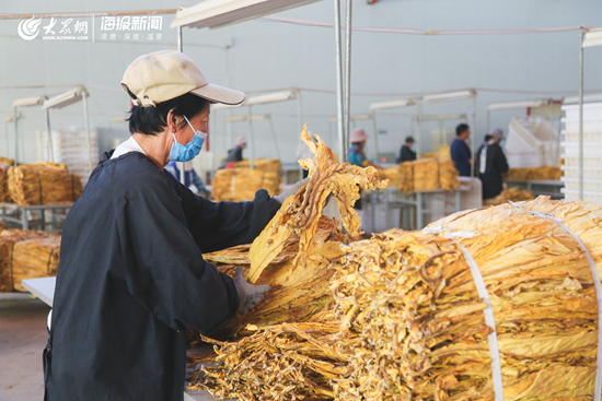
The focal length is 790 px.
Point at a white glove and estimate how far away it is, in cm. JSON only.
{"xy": [247, 292], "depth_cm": 180.0}
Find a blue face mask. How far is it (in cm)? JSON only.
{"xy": [189, 146], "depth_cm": 185.2}
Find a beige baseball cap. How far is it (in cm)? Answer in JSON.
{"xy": [172, 80], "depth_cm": 175.1}
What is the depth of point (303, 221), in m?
1.687
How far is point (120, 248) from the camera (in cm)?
167.9
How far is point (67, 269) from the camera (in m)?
1.733
